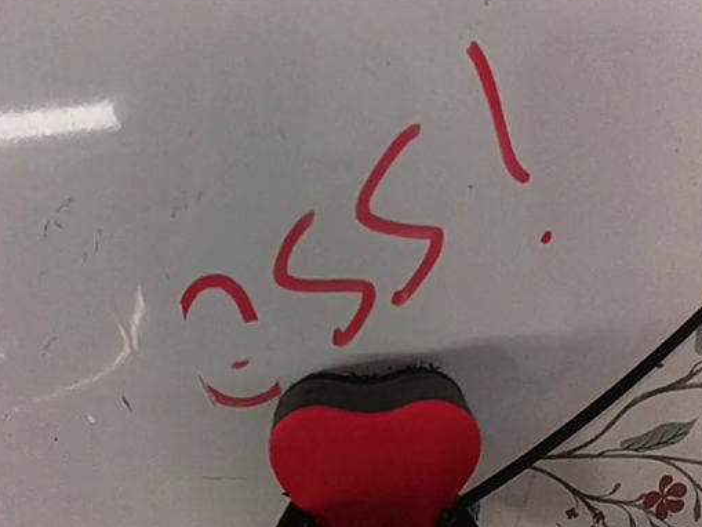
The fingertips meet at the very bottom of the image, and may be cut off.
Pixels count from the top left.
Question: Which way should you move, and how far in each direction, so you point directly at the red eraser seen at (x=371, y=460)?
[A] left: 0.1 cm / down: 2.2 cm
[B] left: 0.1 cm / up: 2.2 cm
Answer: B

